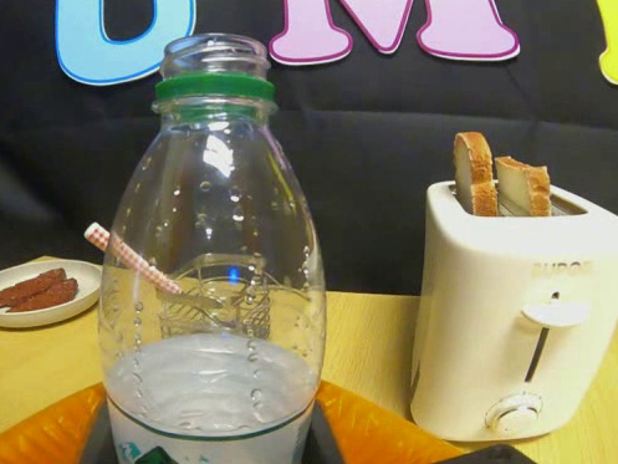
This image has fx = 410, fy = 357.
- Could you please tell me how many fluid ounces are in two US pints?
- 32 US fluid ounces.
- What's the range from the camera to the point at column 550, row 264 in inches?
- 7 inches.
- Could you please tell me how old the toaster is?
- I can't tell the toaster's age from a photo.
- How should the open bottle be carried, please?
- Upright and gently, to avoid spills.
- Of the two, the checked straw at column 129, row 256 and the white toaster at column 517, row 311, which is closest to the camera?
- The checked straw.
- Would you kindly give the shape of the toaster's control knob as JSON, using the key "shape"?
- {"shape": "round"}
